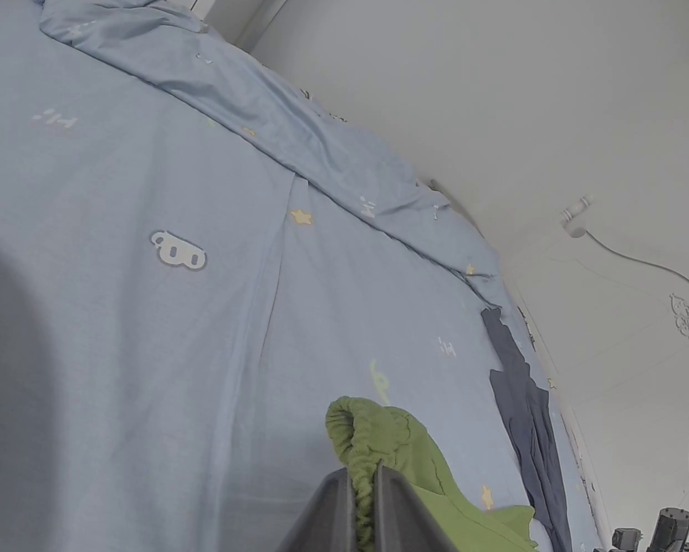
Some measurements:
- viewer distance to pixel (607, 425): 61.9cm
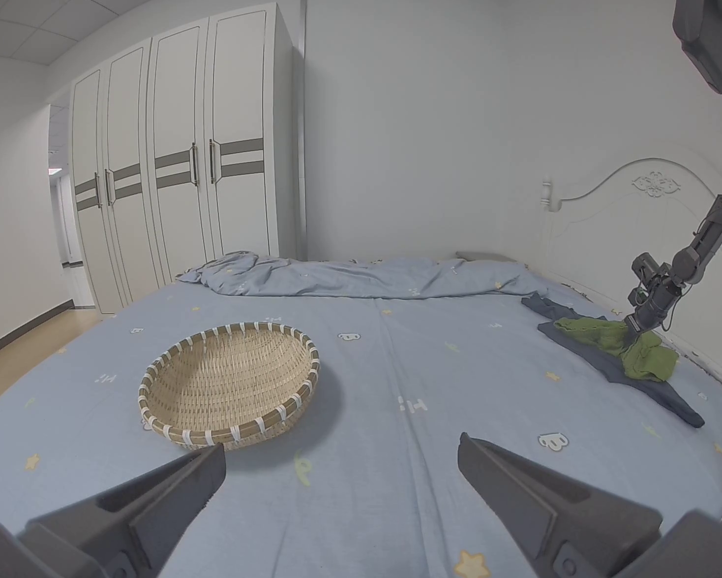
- viewer distance to pixel (291, 517): 19.3cm
